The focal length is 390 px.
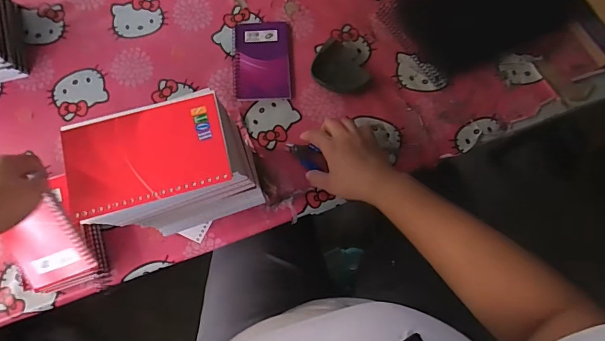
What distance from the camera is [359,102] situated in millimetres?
578

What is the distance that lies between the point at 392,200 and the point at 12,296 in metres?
0.511

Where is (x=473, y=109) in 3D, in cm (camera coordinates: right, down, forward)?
(25.3, -9.0, 57.0)

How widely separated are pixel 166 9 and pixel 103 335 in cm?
98.1

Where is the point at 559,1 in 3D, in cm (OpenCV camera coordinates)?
(37.5, -24.6, 56.0)

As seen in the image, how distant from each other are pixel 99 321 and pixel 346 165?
40.86 inches

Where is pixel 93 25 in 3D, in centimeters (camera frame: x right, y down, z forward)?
(-33.0, -22.8, 61.7)

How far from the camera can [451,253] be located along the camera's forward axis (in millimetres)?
380

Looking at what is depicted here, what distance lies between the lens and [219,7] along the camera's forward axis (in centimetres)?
62.0

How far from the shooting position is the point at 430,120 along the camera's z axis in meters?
0.568

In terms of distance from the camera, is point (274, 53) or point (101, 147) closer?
point (101, 147)

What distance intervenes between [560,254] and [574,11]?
36.36 inches

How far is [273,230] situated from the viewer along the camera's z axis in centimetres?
56.2

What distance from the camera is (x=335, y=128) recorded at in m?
0.511

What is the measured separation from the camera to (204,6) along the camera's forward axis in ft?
2.041

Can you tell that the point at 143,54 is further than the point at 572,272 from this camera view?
No

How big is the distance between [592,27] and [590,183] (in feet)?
2.207

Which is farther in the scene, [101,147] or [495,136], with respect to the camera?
[495,136]

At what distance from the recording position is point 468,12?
1.940ft

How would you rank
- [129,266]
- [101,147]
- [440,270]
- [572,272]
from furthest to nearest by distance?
1. [572,272]
2. [129,266]
3. [440,270]
4. [101,147]

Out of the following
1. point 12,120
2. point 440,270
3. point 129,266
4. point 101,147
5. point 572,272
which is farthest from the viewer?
point 572,272

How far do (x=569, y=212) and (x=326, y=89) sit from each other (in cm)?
97.6

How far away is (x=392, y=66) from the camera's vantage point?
1.939 feet
